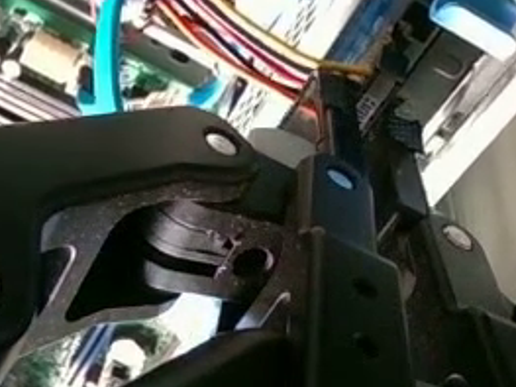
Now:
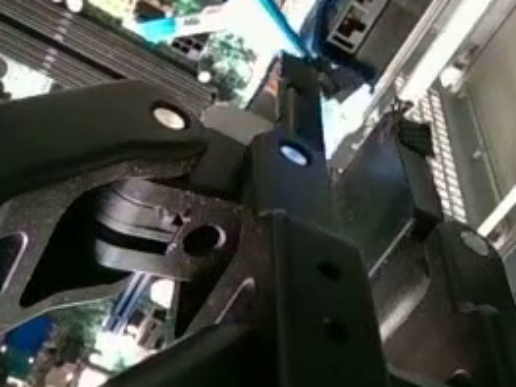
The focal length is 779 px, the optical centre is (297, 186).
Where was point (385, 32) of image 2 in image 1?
hidden
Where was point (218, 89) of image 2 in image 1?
hidden
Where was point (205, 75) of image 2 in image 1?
hidden
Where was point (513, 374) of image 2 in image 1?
on the gripper
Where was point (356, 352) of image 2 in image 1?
on the gripper
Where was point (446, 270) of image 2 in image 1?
on the gripper
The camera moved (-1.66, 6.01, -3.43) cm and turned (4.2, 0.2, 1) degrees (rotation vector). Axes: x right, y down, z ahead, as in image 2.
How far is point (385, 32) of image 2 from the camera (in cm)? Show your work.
Same point in image 1: hidden, so can't triangulate
Depth ≈ 21.6 cm
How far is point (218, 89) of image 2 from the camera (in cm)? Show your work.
Same point in image 1: hidden, so can't triangulate
Depth ≈ 37.6 cm
